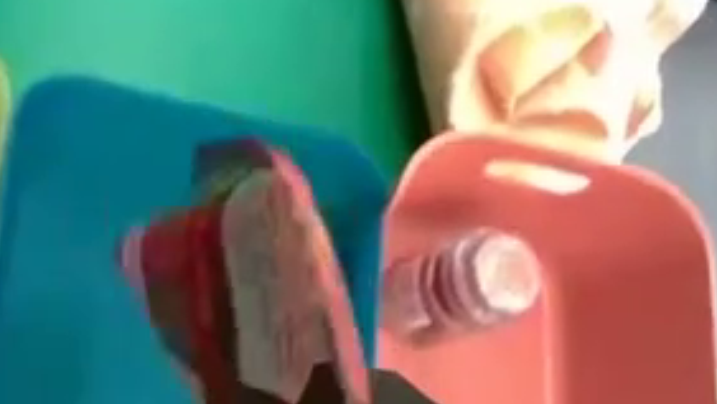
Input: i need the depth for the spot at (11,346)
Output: 28 centimeters
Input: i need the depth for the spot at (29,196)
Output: 29 centimeters
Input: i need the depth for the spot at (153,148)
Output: 29 centimeters
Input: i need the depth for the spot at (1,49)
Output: 31 centimeters
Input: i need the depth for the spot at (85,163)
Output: 30 centimeters
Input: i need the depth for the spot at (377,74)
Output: 39 centimeters
